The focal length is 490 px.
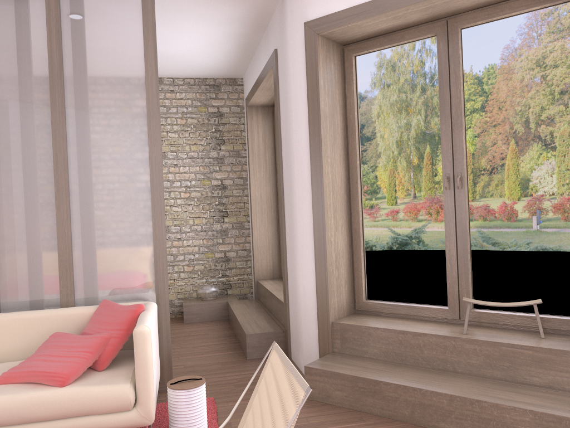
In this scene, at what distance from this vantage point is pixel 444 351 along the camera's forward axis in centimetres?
338

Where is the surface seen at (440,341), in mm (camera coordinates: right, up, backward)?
(1070, -879, -3396)

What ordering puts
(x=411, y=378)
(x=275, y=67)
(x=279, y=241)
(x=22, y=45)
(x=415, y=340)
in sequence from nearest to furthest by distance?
(x=411, y=378) < (x=415, y=340) < (x=22, y=45) < (x=275, y=67) < (x=279, y=241)

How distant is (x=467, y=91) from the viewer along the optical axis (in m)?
3.59

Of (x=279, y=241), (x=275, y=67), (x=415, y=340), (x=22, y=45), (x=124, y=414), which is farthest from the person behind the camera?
(x=279, y=241)

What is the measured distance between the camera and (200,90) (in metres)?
6.75

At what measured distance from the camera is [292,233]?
432 centimetres

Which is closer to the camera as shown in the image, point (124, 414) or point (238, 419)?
point (124, 414)

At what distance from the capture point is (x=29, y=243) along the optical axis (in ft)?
12.3

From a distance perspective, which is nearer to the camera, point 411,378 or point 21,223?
point 411,378

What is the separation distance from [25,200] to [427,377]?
10.4 ft

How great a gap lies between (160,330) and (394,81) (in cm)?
271

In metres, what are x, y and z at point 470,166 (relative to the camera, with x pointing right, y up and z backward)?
(1.35, 0.35, -3.59)

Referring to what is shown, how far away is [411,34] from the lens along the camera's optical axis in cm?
381

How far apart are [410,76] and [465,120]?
22.5 inches

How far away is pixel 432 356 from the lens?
11.3 feet

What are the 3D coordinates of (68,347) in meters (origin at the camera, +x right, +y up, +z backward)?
(-1.36, -0.83, -3.09)

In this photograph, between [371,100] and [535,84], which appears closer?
[535,84]

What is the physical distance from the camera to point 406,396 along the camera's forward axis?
313 centimetres

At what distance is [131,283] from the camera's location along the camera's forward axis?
3851mm

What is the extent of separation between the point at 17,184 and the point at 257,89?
2.79 meters

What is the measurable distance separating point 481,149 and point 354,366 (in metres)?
1.81

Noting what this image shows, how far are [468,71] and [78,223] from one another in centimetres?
312
